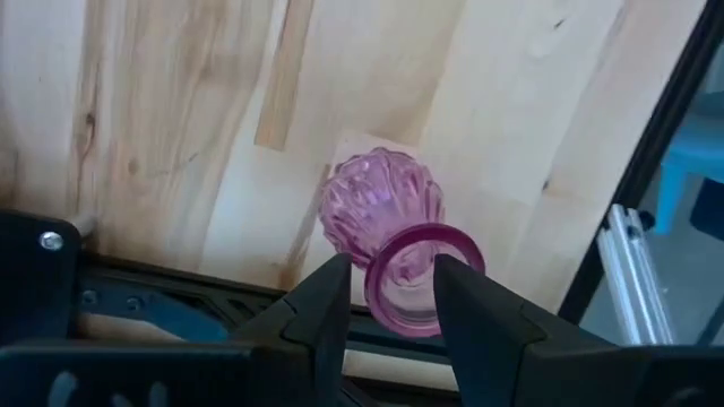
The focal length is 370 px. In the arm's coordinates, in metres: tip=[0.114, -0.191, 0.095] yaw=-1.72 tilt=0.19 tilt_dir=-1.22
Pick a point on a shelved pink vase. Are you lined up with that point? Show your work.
Shelved pink vase: pixel (380, 209)
Going straight down, the gripper lands at: (396, 267)
Gap right in the picture ≈ 0.002 m
Gap up in the picture ≈ 0.009 m
Picture right, in the arm's axes = (cos(yaw), sin(yaw)) = (cos(-1.72), sin(-1.72)) = (-0.149, -0.989)
Picture up, in the arm's axes = (-sin(yaw), cos(yaw)) = (0.989, -0.149)
Move = gap right × picture right + gap up × picture up = 0.002 × (-0.149, -0.989) + 0.009 × (0.989, -0.149) = (0.009, -0.003) m
New position = tip + move = (0.114, -0.191) + (0.009, -0.003) = (0.123, -0.194) m
Distance to move = √(0.009² + (-0.003)²) = 0.009 m
Lined up (within 0.02 m)? 0.009 < 0.02, so yes
